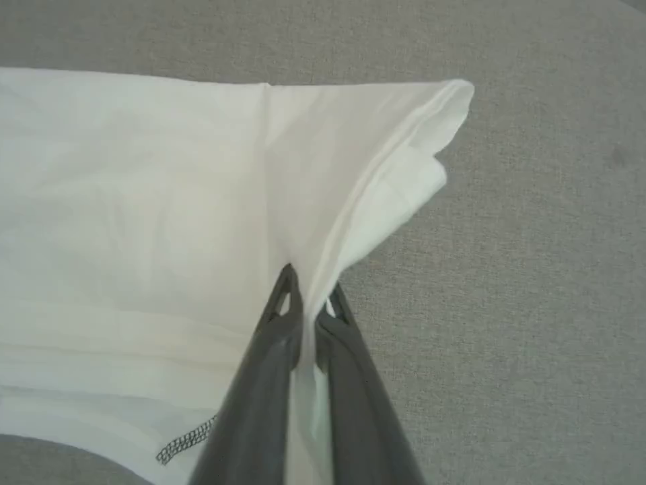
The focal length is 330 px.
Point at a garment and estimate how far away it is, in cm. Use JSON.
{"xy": [95, 204], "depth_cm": 19.0}
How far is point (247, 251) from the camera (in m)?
0.191
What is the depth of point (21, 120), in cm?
19.7
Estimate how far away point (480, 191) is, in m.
0.212
